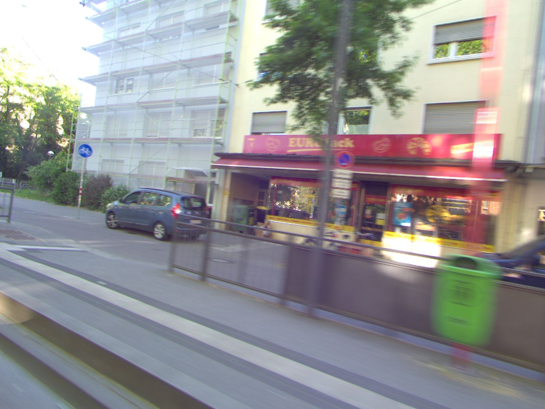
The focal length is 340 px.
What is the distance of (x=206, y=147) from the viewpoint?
57.9 ft

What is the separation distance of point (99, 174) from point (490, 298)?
22297 mm

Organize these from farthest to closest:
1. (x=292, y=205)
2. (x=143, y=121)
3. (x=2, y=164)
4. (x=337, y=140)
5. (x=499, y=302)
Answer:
1. (x=2, y=164)
2. (x=143, y=121)
3. (x=292, y=205)
4. (x=337, y=140)
5. (x=499, y=302)

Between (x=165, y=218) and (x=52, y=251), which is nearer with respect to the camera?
(x=52, y=251)

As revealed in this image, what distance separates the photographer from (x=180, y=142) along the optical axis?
17.6 meters

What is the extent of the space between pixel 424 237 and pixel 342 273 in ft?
40.1

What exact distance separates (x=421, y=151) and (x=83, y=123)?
20774mm

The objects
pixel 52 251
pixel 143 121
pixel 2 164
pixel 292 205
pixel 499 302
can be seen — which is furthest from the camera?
pixel 2 164

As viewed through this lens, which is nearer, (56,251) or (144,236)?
(56,251)

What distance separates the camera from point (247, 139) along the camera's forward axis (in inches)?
613

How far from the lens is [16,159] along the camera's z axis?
37.0m

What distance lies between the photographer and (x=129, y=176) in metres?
19.4

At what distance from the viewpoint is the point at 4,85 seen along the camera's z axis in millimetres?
37170

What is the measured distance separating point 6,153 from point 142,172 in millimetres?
25974

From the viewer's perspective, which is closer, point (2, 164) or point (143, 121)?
point (143, 121)

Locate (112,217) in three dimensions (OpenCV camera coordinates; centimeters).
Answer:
(-606, 50, 1281)

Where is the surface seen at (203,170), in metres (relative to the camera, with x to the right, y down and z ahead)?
(-3.34, -1.58, 16.44)

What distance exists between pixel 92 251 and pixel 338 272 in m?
5.67

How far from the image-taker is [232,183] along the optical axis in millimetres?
16974

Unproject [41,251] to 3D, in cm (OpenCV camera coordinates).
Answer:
(-421, 82, 613)

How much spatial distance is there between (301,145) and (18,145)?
4318cm

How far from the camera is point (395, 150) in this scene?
12.1m

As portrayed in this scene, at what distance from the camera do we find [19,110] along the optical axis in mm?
39342
